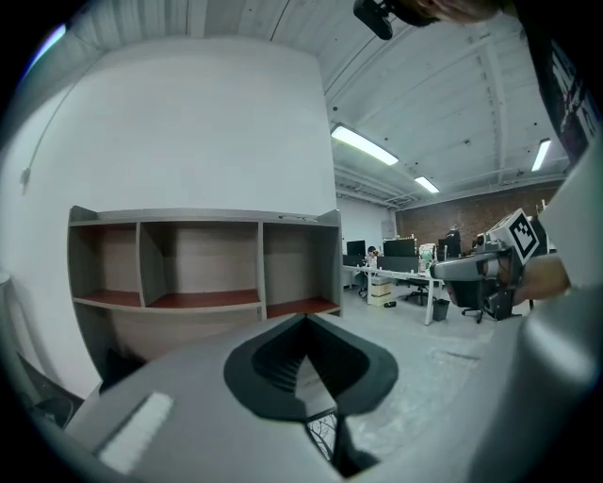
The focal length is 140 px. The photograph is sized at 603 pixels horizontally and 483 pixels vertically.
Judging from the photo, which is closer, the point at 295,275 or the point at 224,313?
the point at 224,313

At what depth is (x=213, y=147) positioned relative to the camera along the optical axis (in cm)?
39.7

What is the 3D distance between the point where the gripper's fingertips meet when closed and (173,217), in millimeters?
357

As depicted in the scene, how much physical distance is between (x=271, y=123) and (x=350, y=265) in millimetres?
3119

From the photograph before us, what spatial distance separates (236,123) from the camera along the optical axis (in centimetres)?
42.9

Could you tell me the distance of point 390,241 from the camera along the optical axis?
7.364ft

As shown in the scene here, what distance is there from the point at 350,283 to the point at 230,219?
384.2cm

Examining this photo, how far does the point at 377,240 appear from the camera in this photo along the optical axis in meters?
4.358

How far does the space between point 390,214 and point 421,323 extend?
422.9 centimetres

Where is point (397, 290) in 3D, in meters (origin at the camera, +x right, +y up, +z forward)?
(2.453, -1.230, 3.206)

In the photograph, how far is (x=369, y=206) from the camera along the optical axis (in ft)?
14.099

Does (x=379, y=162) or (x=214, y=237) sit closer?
(x=214, y=237)

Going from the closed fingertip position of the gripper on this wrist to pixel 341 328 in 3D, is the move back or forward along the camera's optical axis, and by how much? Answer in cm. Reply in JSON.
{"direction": "back", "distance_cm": 3.4}

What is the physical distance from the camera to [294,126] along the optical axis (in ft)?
1.763

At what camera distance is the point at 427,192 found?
11.043 ft

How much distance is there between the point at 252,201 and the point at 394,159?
7.236 ft

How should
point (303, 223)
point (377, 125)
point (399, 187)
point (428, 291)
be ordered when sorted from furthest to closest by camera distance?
point (399, 187) → point (428, 291) → point (377, 125) → point (303, 223)

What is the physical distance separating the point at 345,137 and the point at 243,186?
151.3cm

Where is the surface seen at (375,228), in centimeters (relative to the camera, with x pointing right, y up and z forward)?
(238.3, 47.0, 435.9)

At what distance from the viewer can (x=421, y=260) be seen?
69.67 inches

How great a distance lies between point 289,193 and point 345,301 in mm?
2918

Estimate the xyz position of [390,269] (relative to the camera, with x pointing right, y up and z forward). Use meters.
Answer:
(1.489, -0.449, 2.172)

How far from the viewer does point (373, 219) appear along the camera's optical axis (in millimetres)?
4348

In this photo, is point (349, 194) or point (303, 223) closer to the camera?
point (303, 223)

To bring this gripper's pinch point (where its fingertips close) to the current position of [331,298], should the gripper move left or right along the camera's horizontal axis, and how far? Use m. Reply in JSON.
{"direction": "right", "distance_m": 0.095}

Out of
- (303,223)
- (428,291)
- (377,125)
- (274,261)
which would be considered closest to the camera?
(303,223)

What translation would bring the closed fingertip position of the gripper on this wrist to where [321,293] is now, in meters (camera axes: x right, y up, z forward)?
(0.067, -0.150, 0.435)
